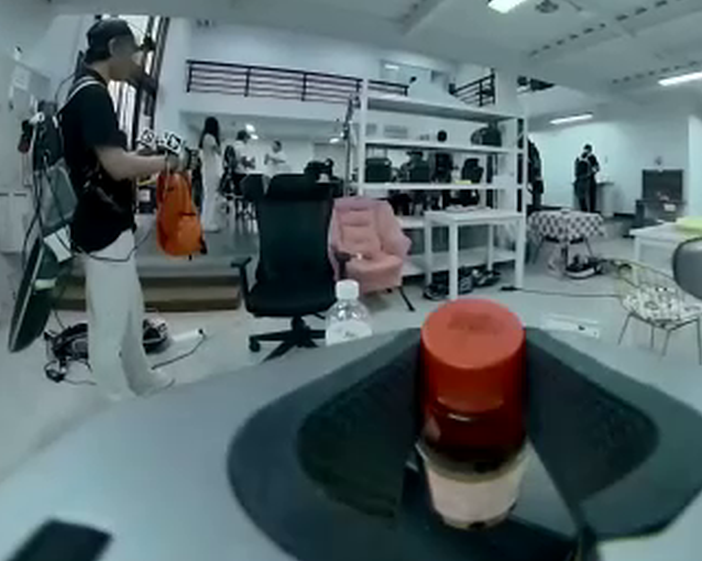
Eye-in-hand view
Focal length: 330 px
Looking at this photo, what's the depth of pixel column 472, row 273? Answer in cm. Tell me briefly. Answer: Pixel column 472, row 273 has a depth from the camera of 318.8 cm.
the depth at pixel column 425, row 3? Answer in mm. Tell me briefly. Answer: The estimated depth of pixel column 425, row 3 from the camera is 2415 mm.
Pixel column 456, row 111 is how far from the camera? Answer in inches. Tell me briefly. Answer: The z-distance from the camera to pixel column 456, row 111 is 122.4 in.
